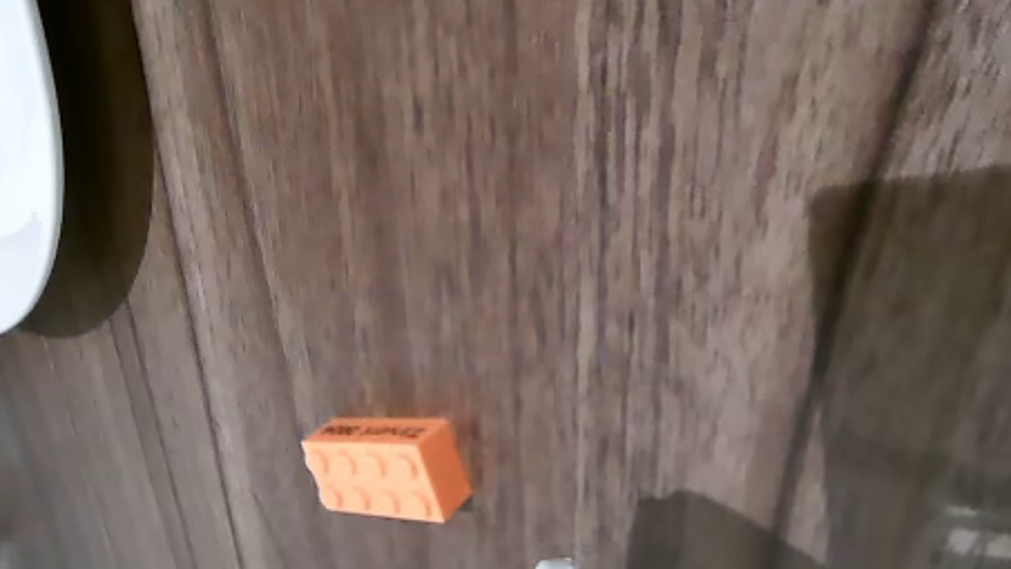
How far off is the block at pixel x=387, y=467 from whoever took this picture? approx. 156 mm
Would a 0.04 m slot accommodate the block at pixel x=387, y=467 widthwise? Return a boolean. true
